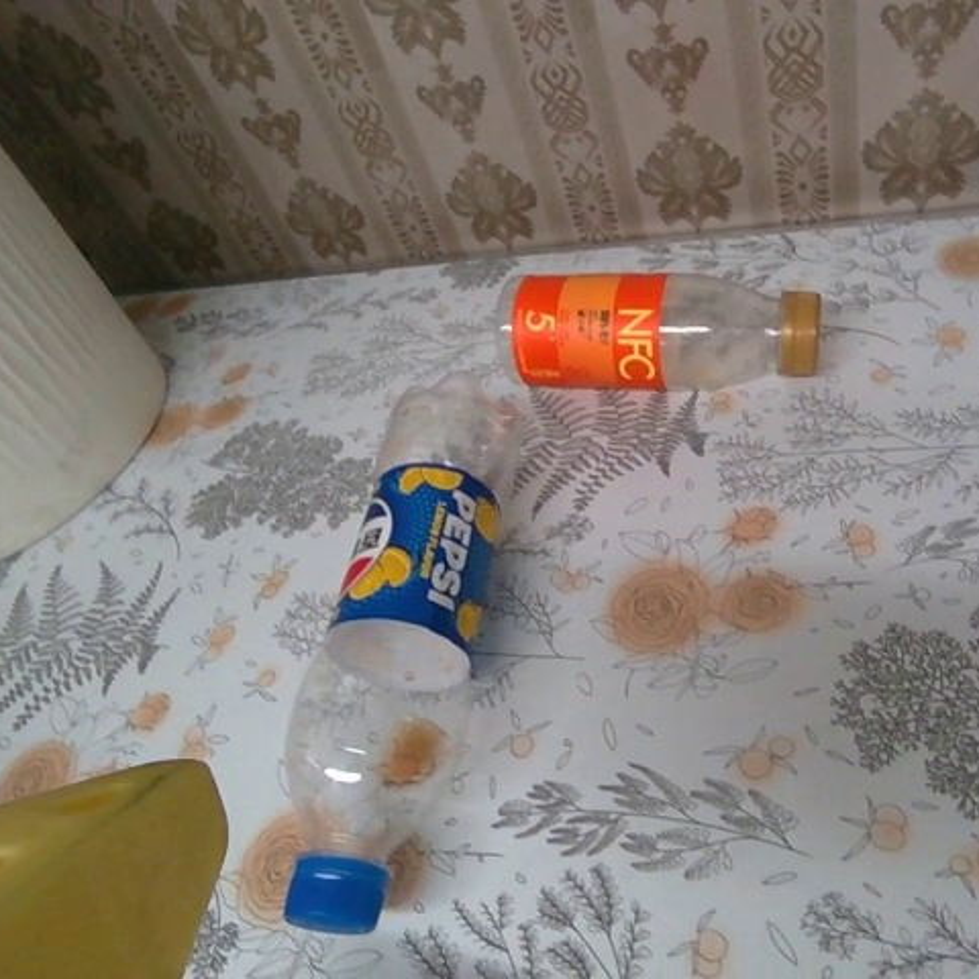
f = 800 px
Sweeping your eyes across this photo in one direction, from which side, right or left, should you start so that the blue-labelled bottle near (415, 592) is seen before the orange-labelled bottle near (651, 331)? left
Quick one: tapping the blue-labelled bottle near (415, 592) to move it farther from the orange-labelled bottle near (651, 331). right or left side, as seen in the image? right
